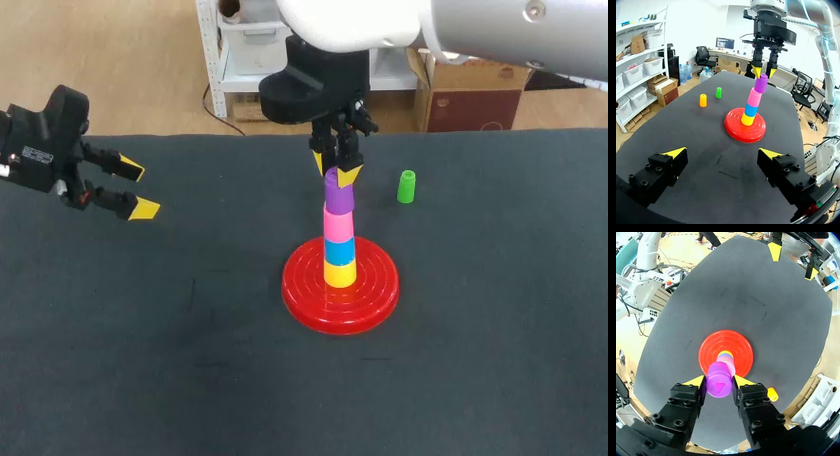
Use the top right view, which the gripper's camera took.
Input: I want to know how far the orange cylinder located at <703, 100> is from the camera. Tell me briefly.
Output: Somewhere near 45.2 centimetres.
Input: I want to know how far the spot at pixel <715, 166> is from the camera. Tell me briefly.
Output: Somewhere near 26.5 centimetres.
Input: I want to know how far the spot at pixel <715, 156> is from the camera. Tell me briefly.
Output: Somewhere near 29.2 centimetres.
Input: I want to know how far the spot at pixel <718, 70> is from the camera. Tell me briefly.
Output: Somewhere near 255.3 centimetres.
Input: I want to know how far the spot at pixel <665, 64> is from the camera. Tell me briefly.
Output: Somewhere near 122.2 centimetres.
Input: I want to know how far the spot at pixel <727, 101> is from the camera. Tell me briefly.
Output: Somewhere near 53.8 centimetres.
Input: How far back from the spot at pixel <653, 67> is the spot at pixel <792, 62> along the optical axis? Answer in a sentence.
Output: The gap is 96.4 centimetres.
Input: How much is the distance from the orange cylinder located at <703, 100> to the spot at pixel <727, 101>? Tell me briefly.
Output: Around 14.1 centimetres, point to point.
